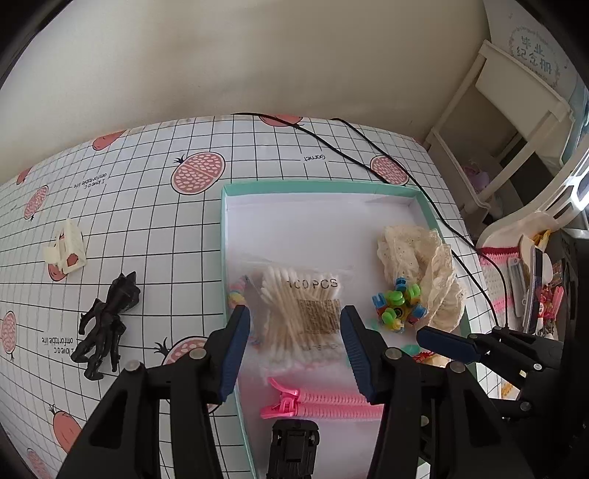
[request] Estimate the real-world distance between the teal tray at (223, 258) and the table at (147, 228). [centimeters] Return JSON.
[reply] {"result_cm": 10.3}
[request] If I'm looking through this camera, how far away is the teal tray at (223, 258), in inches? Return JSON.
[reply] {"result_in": 6.6}
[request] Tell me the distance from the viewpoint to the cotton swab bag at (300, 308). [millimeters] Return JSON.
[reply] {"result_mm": 146}
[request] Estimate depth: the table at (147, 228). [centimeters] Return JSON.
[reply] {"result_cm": 19.5}
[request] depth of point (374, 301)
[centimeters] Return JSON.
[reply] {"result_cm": 17.3}
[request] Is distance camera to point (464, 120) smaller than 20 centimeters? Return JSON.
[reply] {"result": false}
